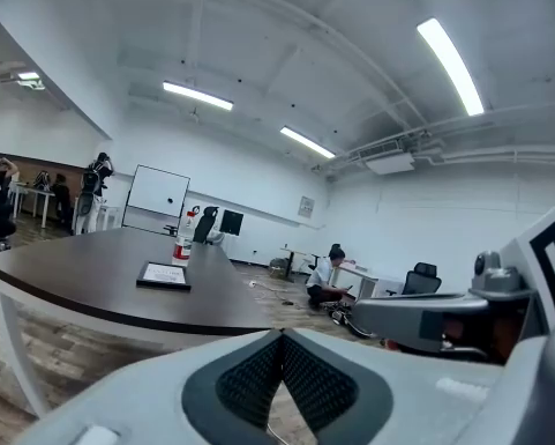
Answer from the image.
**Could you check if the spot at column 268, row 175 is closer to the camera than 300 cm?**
no

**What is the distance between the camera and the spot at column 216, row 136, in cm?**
That's 399 cm.

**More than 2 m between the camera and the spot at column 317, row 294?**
yes

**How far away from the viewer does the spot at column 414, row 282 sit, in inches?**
The camera is 82 in from the spot at column 414, row 282.

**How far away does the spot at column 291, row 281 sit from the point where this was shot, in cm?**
Estimated at 389 cm.

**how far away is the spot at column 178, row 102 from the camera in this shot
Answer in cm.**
I'd say 325 cm.

